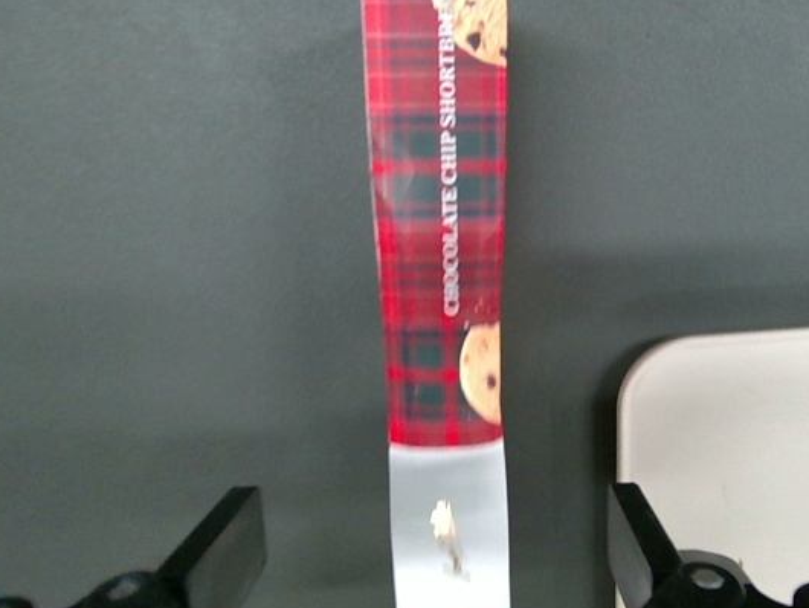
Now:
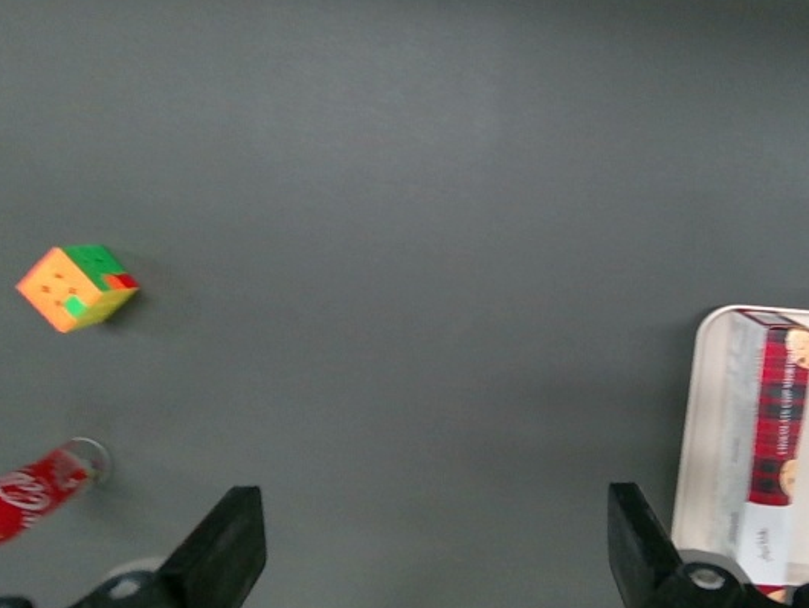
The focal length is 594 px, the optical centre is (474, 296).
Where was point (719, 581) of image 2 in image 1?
on the gripper
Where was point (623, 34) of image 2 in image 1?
out of view
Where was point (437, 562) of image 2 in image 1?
out of view
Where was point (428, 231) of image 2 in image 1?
[79, 270]
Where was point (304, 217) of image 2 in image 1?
out of view
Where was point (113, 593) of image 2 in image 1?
on the gripper
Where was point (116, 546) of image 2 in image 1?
out of view
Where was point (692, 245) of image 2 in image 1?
[634, 229]
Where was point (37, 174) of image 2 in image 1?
out of view
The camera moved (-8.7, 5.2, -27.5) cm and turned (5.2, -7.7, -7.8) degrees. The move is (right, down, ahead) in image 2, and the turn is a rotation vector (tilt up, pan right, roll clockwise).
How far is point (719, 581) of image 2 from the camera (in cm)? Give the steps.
Same point in image 1: it moves with the camera, so can't triangulate
Estimated depth ≈ 10.1 cm
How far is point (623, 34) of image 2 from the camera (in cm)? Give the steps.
Same point in image 1: out of view, so can't triangulate
Estimated depth ≈ 50.5 cm
